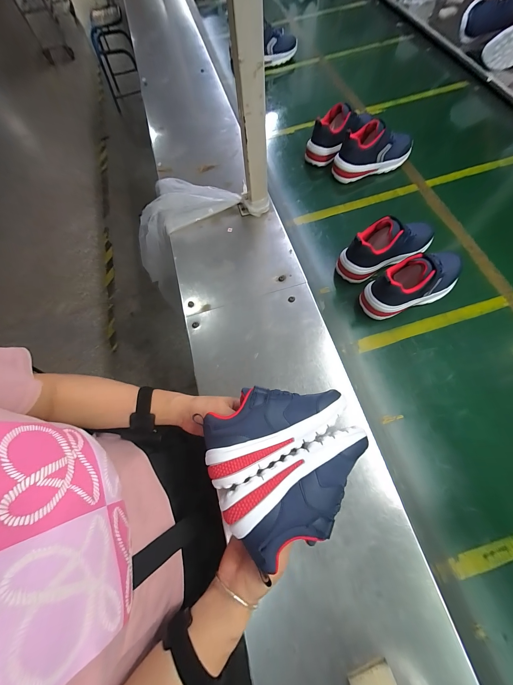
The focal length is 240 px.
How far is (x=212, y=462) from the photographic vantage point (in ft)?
1.002

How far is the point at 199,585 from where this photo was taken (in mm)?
343

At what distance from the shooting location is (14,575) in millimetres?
179

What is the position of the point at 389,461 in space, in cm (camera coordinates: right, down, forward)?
(22.3, 19.8, 40.8)

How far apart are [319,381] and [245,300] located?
22.1 cm

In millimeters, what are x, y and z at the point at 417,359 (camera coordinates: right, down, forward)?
(312, 32, 473)

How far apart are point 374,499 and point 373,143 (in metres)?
0.769

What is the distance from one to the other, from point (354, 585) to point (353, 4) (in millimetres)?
2022

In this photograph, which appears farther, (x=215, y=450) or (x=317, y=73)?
(x=317, y=73)

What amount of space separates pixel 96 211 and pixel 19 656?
80.87 inches

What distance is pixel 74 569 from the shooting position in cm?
20.6

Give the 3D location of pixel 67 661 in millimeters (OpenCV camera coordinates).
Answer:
(-135, 227, 174)

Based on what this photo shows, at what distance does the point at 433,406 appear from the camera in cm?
44.0

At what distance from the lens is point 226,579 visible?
0.979 ft

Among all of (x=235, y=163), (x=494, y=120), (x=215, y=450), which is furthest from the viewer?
(x=494, y=120)

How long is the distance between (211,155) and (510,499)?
1011 millimetres

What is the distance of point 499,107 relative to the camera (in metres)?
0.836

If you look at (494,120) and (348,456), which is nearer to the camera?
(348,456)

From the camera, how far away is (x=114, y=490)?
0.919 feet

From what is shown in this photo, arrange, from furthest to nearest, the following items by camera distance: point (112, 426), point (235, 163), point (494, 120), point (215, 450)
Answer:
point (494, 120) > point (235, 163) > point (112, 426) > point (215, 450)

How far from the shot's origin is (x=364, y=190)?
0.692 metres

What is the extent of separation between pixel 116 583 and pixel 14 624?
7.9 centimetres

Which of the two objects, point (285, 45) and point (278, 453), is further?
point (285, 45)
